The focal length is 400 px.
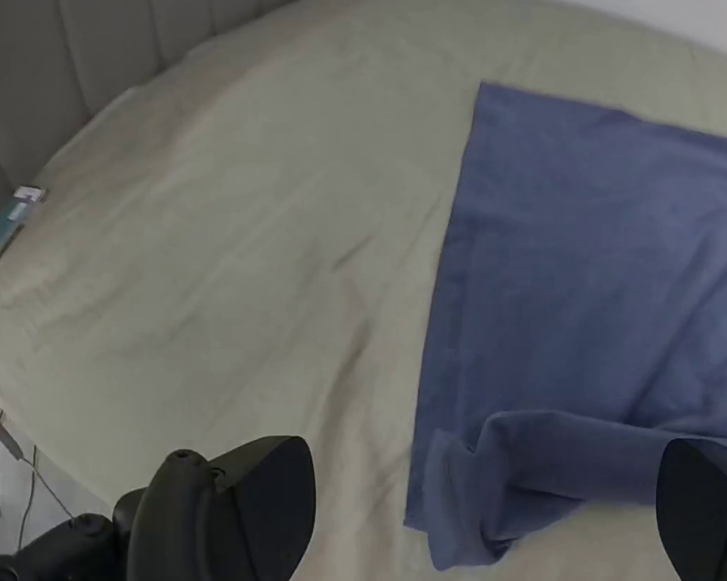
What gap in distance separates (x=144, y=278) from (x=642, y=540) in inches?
14.00

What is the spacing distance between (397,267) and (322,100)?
0.860ft

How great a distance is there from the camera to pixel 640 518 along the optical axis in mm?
152

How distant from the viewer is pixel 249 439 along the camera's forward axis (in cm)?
20.6

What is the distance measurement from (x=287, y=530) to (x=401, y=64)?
529 millimetres

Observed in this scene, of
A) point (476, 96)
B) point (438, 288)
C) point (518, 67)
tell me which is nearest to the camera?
point (438, 288)

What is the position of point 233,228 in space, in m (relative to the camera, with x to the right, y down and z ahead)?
(-0.103, -0.045, 0.307)

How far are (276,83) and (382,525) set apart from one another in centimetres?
48.5

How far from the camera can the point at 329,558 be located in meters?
0.165

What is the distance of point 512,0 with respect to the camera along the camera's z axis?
734 mm

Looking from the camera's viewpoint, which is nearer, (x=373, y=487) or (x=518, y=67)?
(x=373, y=487)

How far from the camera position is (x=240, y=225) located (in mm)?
309

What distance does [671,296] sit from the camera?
220 mm

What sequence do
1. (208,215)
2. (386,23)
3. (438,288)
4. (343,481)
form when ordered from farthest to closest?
(386,23) → (208,215) → (438,288) → (343,481)

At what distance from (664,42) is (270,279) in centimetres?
96.0

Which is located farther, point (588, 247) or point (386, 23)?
point (386, 23)

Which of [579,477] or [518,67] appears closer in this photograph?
[579,477]

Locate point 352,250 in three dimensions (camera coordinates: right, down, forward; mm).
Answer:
(-8, -28, 280)

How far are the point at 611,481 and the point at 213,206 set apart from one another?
33.5 centimetres

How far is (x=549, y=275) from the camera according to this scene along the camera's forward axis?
0.247 metres

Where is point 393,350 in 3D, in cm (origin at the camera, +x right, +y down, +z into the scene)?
(1.6, 3.4, 23.0)

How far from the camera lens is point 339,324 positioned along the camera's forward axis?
0.803 feet

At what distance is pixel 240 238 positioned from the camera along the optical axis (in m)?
0.300
